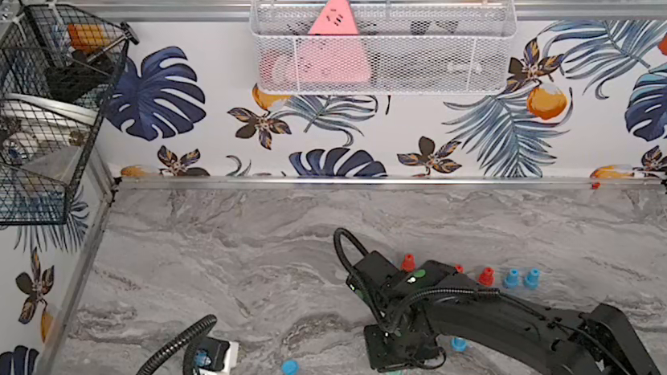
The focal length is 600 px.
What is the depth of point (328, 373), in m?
0.970
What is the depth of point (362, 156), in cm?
123.9
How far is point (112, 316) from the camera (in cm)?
104.2
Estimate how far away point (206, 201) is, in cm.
121.6
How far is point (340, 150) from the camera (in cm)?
123.3
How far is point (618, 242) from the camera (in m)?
1.147
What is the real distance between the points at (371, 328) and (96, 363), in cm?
47.0
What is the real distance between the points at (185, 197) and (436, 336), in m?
0.722
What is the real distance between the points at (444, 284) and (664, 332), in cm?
54.5
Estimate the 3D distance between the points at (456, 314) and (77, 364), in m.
0.671
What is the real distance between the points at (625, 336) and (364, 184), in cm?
79.9
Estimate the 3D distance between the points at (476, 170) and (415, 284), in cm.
61.6
